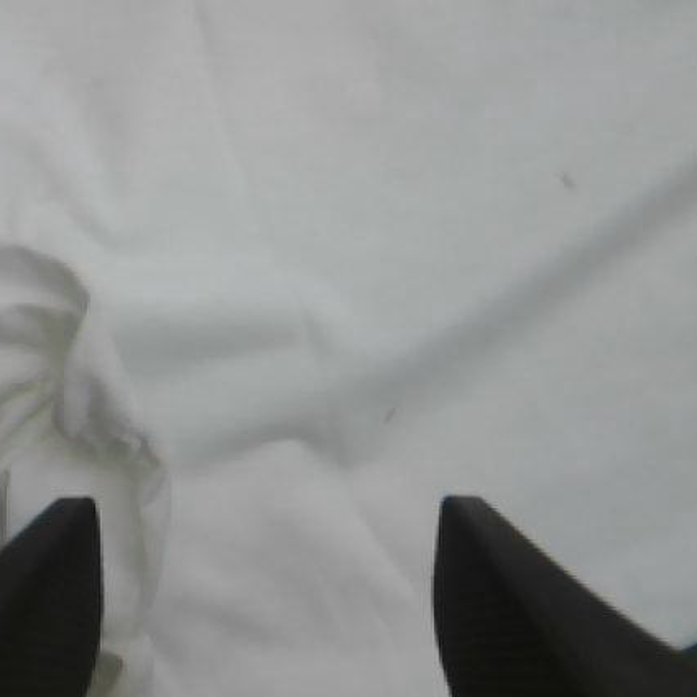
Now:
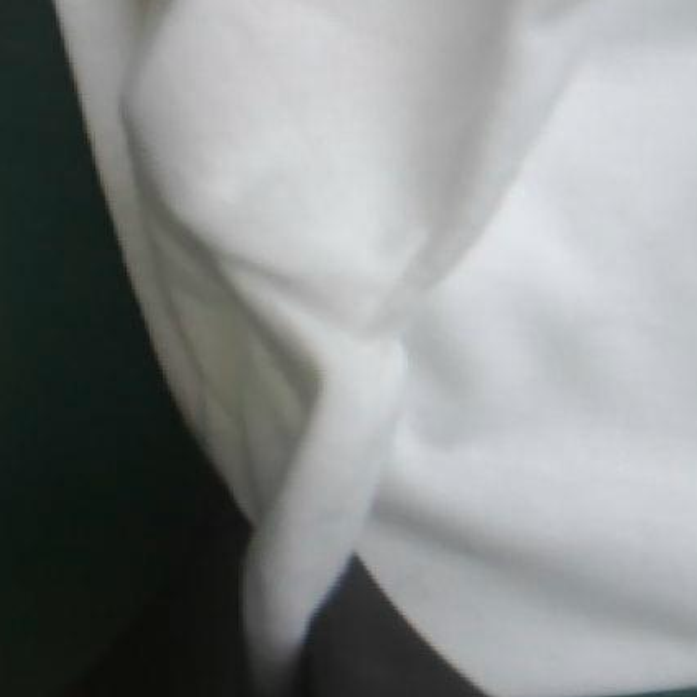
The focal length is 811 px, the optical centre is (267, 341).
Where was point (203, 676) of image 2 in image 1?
on the gripper
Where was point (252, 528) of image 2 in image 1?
on the gripper
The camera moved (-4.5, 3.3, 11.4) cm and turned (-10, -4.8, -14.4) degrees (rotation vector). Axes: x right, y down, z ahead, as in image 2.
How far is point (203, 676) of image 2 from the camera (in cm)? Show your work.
Same point in image 1: it moves with the camera, so can't triangulate
Depth ≈ 7.3 cm
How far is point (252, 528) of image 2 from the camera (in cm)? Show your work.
Same point in image 1: it moves with the camera, so can't triangulate
Depth ≈ 10.3 cm
